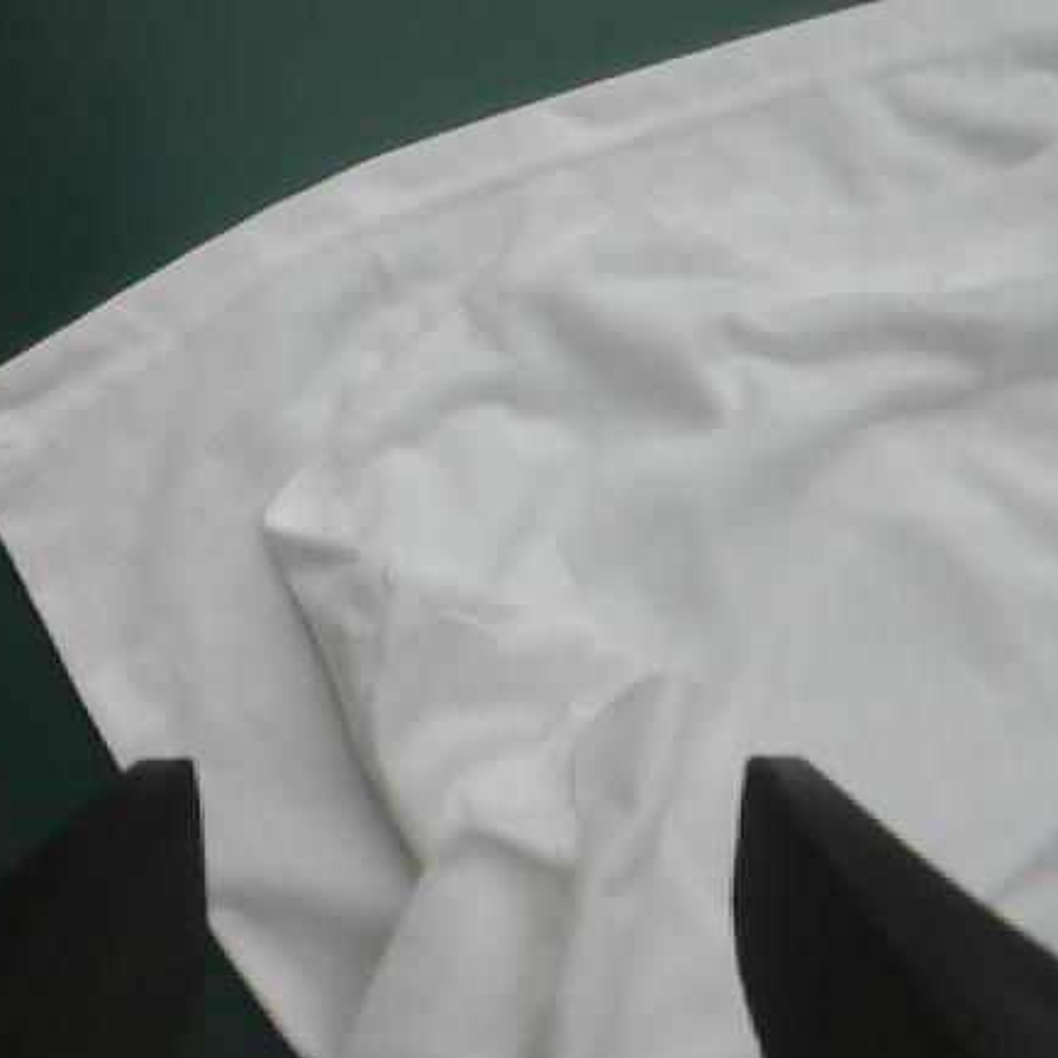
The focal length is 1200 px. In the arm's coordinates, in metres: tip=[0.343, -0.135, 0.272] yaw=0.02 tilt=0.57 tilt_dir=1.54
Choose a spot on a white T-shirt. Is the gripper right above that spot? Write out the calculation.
White T-shirt: at (893, 476)
Spot straight below the gripper: (455, 806)
Offset right in the image: about 0.121 m
Offset up in the image: about 0.084 m
Image right, in the arm's axes = (cos(yaw), sin(yaw)) = (cos(0.02), sin(0.02)) = (1.000, 0.020)
Image up, in the arm's axes = (-sin(yaw), cos(yaw)) = (-0.020, 1.000)
Move = offset right * image right + offset up * image up = 0.121 * (1.000, 0.020) + 0.084 * (-0.020, 1.000) = (0.119, 0.086) m
Target = tip + move = (0.343, -0.135) + (0.119, 0.086) = (0.462, -0.049) m
Distance to move = sqrt(0.119^2 + 0.086^2) = 0.147 m
Lined up (within 0.02 m)? 0.147 >= 0.02, so no
